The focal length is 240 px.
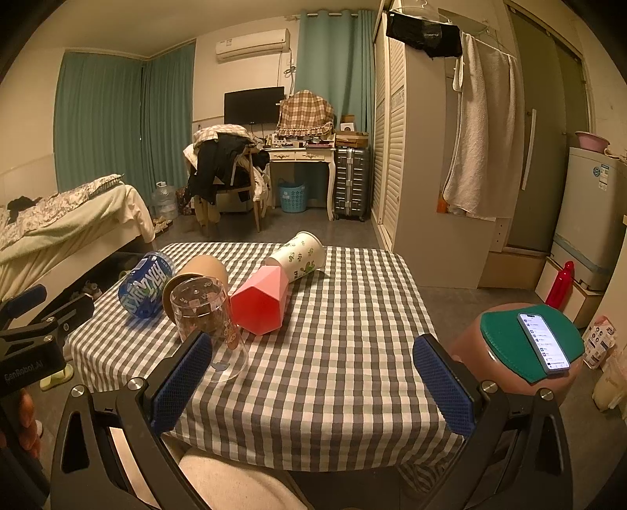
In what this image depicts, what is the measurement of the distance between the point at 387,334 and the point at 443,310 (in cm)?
99.8

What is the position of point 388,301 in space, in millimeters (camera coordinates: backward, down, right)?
(-342, 56, 110)

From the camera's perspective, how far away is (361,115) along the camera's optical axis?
2.15 meters

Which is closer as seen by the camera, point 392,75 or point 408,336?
point 408,336

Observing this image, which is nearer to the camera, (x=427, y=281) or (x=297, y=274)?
(x=297, y=274)

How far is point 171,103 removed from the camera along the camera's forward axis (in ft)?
7.62

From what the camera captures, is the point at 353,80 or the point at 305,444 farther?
the point at 353,80

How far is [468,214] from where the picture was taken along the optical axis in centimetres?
104.8

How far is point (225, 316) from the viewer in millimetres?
209

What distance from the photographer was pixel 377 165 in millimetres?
2042

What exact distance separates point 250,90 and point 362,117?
127.1 cm

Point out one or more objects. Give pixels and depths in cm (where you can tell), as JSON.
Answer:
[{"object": "phone", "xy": [543, 341]}, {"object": "blue cup", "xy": [145, 288], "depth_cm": 27.8}]

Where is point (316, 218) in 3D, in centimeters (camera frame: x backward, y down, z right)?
(-236.1, -44.4, 2.3)

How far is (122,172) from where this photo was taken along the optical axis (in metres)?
2.32

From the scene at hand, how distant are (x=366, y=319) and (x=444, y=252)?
106.8 centimetres

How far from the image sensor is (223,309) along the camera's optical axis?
20.5 centimetres

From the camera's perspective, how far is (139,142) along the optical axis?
249.7 centimetres

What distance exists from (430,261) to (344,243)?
756 millimetres
